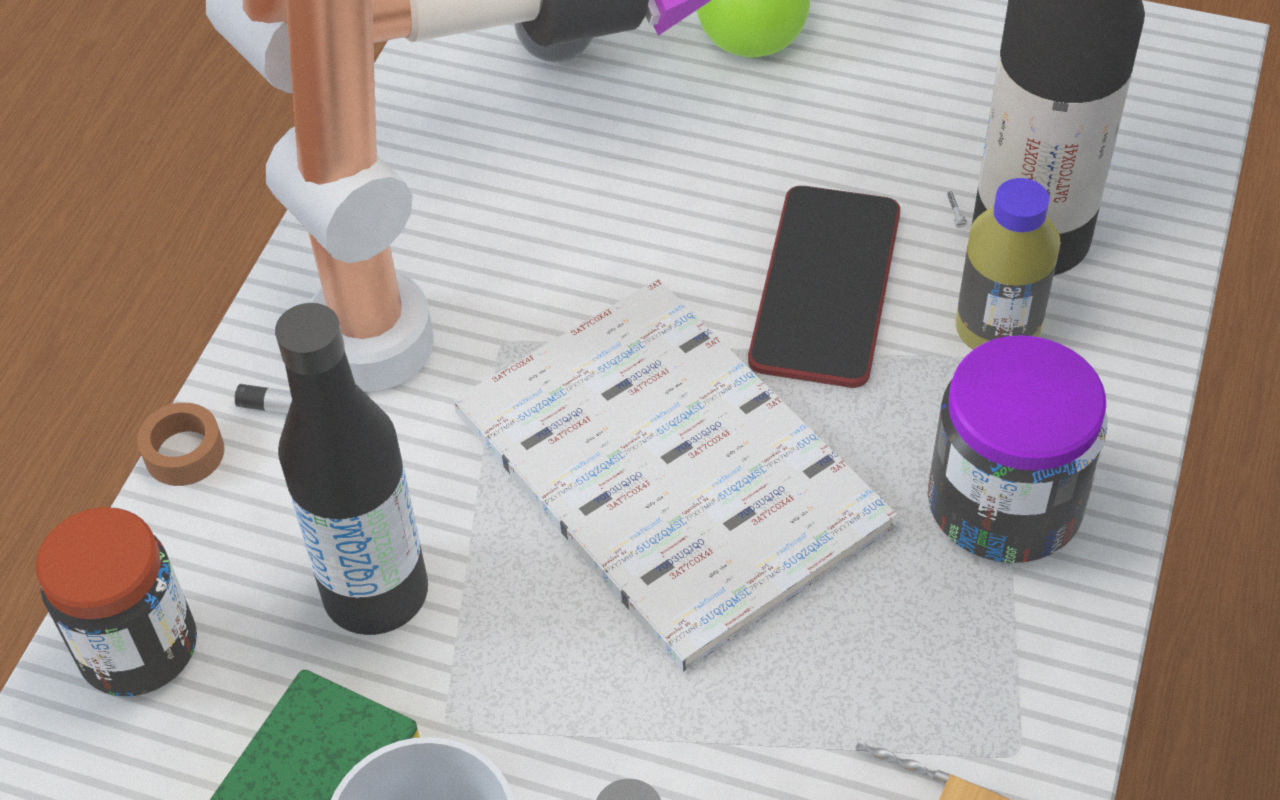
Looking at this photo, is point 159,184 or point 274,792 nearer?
point 274,792

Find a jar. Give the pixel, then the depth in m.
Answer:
(116,601), 0.970 m

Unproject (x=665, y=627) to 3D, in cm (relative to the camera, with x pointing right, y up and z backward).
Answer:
(1.4, -12.3, -104.4)

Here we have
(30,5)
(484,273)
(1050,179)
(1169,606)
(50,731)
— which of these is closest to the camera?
(50,731)

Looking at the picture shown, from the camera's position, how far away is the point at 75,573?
97.8cm

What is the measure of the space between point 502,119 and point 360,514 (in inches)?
16.38

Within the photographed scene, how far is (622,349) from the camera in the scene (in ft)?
3.809

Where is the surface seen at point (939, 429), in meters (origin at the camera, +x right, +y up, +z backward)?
(0.162, -0.016, -1.045)

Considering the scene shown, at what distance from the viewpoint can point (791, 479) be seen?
1100 millimetres

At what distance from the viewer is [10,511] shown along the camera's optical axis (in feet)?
6.402

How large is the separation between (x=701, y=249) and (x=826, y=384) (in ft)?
0.434

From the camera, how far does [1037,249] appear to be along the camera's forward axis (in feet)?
3.610

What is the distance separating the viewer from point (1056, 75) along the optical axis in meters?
1.071

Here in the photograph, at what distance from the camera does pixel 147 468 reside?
3.700ft

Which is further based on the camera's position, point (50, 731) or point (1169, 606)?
point (1169, 606)

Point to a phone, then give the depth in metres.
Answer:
[825, 287], 1.193 metres

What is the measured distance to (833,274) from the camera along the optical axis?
119.9 centimetres

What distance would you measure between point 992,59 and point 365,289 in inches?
19.09

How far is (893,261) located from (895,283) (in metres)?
0.018
